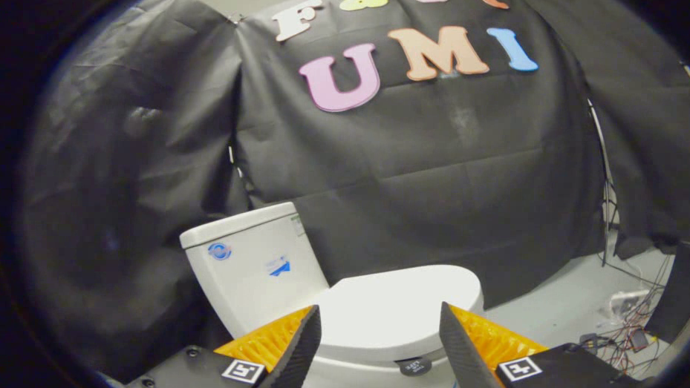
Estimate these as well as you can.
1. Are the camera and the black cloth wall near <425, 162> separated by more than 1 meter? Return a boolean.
false
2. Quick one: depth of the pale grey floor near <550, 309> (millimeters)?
about 492 millimeters
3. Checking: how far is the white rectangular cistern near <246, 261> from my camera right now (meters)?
about 0.487 meters
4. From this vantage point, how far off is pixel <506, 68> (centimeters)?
about 65.4 centimeters
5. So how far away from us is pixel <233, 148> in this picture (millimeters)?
about 904 millimeters
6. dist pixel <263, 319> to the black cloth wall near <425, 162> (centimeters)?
about 69.1 centimeters
